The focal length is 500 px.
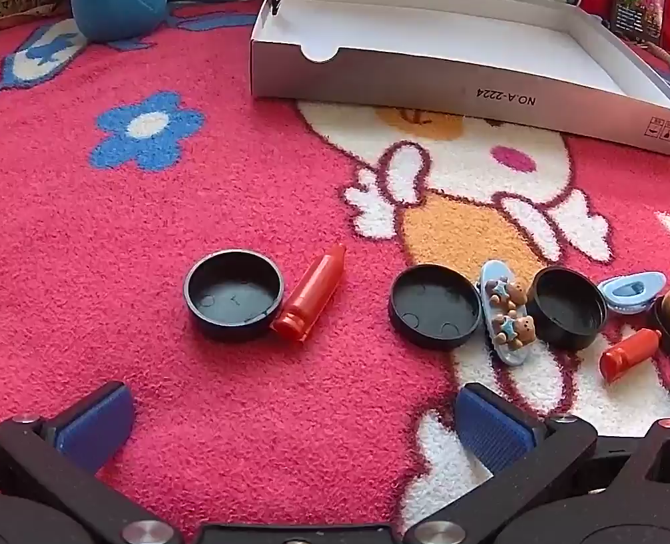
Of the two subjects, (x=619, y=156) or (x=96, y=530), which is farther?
(x=619, y=156)

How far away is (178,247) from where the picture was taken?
0.190m

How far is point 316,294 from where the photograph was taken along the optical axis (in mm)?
167

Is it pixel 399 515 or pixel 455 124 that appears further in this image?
pixel 455 124

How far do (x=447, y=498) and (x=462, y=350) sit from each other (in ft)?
0.174

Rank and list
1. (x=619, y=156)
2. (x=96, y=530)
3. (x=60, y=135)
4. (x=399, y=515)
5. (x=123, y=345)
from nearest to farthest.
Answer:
(x=96, y=530), (x=399, y=515), (x=123, y=345), (x=60, y=135), (x=619, y=156)

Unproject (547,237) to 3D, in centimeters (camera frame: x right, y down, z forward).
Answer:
(9.7, -1.6, 21.2)

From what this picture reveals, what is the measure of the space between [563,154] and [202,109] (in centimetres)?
21.0

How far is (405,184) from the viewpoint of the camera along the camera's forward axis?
0.744 feet

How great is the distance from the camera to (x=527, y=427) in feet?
0.330

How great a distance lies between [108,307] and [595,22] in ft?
1.541

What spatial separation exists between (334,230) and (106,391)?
113 mm

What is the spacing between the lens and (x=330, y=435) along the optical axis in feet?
0.467

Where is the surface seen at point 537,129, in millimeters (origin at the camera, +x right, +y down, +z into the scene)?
(126, -87, 281)

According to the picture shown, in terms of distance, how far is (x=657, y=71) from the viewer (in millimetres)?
419

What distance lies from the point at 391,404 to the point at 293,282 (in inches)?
2.31

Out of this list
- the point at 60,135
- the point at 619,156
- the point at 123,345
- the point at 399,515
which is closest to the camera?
the point at 399,515

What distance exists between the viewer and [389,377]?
15.7 centimetres

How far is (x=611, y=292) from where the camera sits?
0.180m

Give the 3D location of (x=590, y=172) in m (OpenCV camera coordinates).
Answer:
(0.149, -0.057, 0.258)

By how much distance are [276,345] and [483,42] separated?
1.100 ft

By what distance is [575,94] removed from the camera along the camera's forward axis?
0.261m
